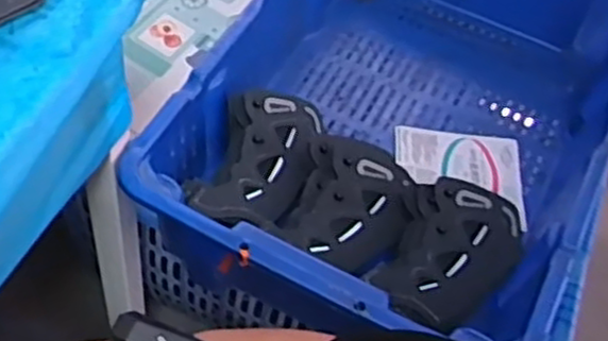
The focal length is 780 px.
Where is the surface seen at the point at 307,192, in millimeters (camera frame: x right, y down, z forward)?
(4, 26, 885)

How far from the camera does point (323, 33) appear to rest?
3.859ft

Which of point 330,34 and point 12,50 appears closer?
point 12,50

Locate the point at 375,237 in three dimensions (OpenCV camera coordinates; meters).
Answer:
(0.081, 0.076, 0.892)

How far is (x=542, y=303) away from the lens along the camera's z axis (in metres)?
0.780

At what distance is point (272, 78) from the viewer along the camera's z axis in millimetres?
1050

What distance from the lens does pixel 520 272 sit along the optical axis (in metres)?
0.950

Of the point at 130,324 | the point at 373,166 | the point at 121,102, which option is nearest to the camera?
the point at 130,324

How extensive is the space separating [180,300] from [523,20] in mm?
677

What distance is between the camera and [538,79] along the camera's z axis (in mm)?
1244

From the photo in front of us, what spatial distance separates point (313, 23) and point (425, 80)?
18.5cm

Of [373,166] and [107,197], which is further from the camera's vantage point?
[373,166]

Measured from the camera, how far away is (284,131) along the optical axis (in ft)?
3.101

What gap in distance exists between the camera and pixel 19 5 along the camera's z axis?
57.0cm

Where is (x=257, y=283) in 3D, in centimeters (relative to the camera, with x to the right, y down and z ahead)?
(-4.9, 11.8, 81.1)

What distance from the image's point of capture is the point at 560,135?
1146mm

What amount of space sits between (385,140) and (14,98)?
62.4cm

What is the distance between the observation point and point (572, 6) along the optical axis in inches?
47.26

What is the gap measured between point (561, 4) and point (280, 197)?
1.927 feet

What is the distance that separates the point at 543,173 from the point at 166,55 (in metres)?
0.552

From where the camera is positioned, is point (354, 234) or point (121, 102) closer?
point (121, 102)

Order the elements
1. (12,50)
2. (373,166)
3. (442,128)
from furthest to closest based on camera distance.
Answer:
(442,128) > (373,166) > (12,50)

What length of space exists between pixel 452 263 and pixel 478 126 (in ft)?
1.026
